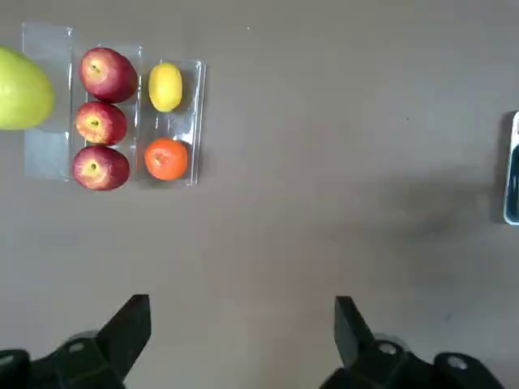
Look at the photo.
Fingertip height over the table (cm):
47
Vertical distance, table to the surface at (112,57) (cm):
15
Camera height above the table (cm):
61
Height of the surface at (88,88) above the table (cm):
15
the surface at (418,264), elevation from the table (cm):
0
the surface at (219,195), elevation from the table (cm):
0
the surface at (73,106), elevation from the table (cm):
14
